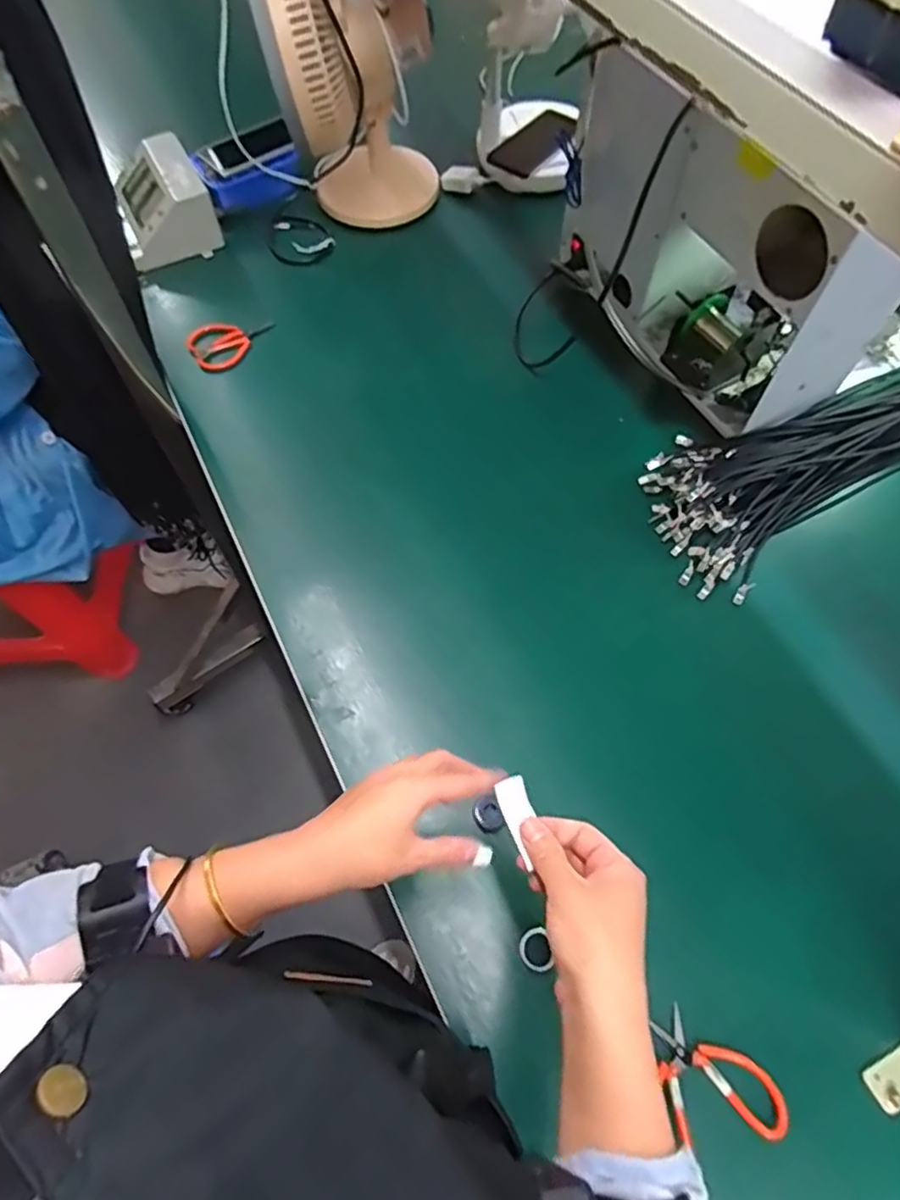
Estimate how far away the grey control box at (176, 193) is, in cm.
97.0
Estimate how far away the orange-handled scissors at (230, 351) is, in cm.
89.0
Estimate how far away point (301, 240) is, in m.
0.97
